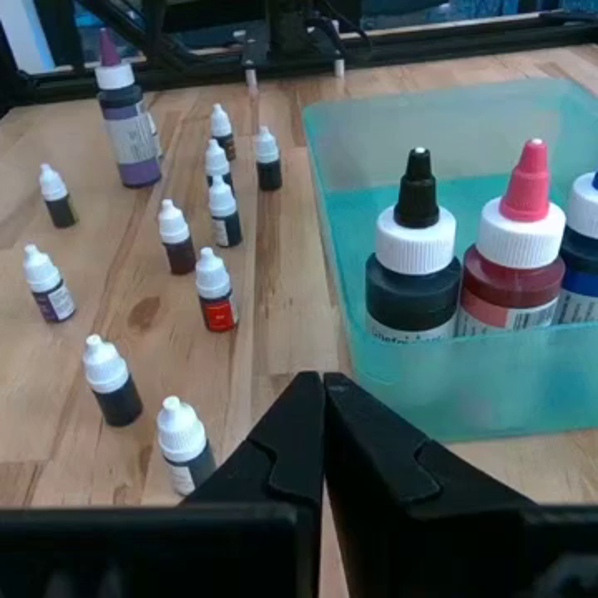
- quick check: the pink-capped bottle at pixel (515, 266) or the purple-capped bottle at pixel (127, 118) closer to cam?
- The pink-capped bottle.
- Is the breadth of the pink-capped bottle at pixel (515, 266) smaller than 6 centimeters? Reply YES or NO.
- YES.
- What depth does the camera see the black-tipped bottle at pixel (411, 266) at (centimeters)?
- Around 18.7 centimeters.
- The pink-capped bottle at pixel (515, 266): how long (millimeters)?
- Around 65 millimeters.
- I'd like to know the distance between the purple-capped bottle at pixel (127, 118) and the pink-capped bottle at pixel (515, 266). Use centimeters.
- Around 33.3 centimeters.
